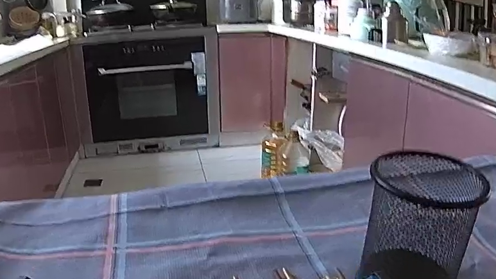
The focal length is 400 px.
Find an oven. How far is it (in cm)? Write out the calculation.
Pixel: (151, 86)
Opposite edges: (86, 95), (216, 85)
Apparent size = sqrt((216 - 86)^2 + (95 - 85)^2) = 130 px
True size ≈ 81.8 cm
Distance = focal length * true size / apparent size = 400 * 81.8 / 130 = 251.7 cm
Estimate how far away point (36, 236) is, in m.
0.348
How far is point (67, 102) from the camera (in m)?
2.208
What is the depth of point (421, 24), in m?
1.441
